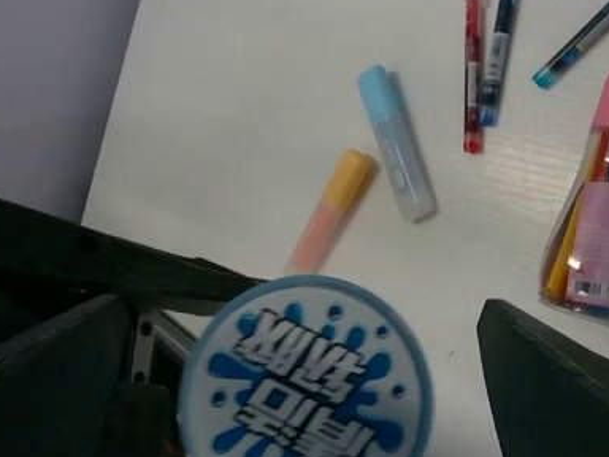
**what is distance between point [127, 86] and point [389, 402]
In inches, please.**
27.0

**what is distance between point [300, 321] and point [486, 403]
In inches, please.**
10.2

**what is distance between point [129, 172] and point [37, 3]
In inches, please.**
8.8

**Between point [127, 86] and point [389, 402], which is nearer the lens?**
point [389, 402]

